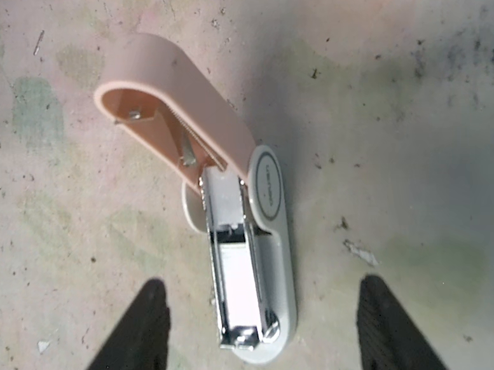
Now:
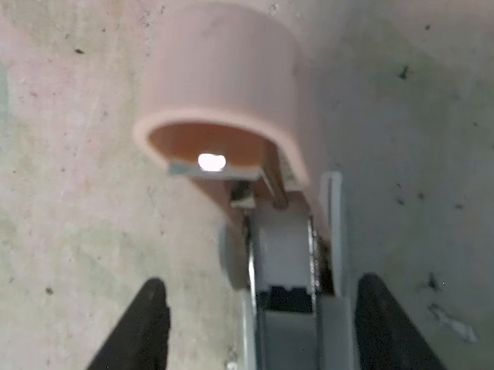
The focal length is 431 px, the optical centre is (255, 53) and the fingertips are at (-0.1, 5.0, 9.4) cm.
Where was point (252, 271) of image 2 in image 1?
[208, 217]
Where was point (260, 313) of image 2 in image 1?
[216, 246]
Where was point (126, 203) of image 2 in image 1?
[140, 190]
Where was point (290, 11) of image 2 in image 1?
[238, 41]
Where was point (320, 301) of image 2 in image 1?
[256, 236]
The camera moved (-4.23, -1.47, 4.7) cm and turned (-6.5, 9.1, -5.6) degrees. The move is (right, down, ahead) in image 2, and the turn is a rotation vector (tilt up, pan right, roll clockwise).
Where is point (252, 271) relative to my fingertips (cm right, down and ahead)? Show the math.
In image 1: (208, 217)
Lens distortion: small
Without the rotation = (208, 217) rotated by (6.5, -9.1, 5.6) degrees = (126, 159)
Parallax in x = 126 - 252 = -126 px
Pixels from centre = 126 - 255 = -129 px
Depth = (focal length × move right - pixels from centre × move ahead) / parallax = (431 × (-4.23) - (-129) × 4.7) / (-126) = (-1823.13 - (-606.3)) / (-126) = -1216.83 / (-126) = 9.7 cm
Right of the camera ≈ -0.1 cm
Down from the camera ≈ 4.5 cm
Offset = (right, down, depth) - fingertips = (-0.1, 4.5, 9.7) - (-0.1, 5.0, 9.4) = (0.0, -0.5, 0.3) cm
Between the fingers? yes
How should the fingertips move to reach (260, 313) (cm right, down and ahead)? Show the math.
In image 1: (216, 246)
Lens distortion: small
Without the rotation = (216, 246) rotated by (6.5, -9.1, 5.6) degrees = (132, 187)
Parallax in x = 132 - 260 = -128 px
Pixels from centre = 132 - 255 = -123 px
Depth = (focal length × move right - pixels from centre × move ahead) / parallax = (431 × (-4.23) - (-123) × 4.7) / (-128) = (-1823.13 - (-578.1)) / (-128) = -1245.03 / (-128) = 9.7 cm
Right of the camera ≈ 0.1 cm
Down from the camera ≈ 5.4 cm
Offset = (right, down, depth) - fingertips = (0.1, 5.4, 9.7) - (-0.1, 5.0, 9.4) = (0.2, 0.4, 0.3) cm
Between the fingers? yes
